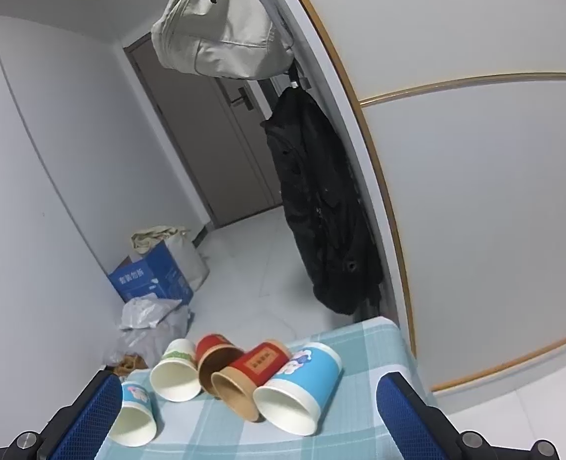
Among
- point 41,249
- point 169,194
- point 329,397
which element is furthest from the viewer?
point 169,194

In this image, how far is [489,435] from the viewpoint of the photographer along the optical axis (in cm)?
42.8

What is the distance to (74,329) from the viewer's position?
97.1 cm

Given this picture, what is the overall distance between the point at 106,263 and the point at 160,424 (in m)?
1.141

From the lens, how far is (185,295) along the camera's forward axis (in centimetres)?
130.5

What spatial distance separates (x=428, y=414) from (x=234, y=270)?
1.387 meters

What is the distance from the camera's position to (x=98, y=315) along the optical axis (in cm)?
109.3

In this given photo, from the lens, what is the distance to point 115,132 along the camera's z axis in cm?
149.2

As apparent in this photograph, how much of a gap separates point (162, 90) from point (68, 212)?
1.170 meters

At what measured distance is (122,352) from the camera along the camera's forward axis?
995 mm

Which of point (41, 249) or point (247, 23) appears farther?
point (41, 249)

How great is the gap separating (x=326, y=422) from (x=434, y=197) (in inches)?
11.42

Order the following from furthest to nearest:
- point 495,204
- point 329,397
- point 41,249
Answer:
point 41,249, point 495,204, point 329,397

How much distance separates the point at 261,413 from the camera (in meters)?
0.258

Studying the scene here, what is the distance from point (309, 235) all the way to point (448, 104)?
1.043 feet

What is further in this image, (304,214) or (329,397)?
(304,214)

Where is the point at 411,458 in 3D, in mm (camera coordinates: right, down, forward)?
(42, 65, 66)

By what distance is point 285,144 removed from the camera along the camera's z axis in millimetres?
481

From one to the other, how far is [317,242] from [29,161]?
128.3cm

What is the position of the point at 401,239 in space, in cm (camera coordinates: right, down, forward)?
(15.4, 0.8, 37.6)

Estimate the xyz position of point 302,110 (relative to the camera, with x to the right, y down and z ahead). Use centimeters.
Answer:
(3.5, -20.0, 48.0)

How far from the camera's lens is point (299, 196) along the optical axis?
1.642ft

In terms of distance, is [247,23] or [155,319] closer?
[247,23]
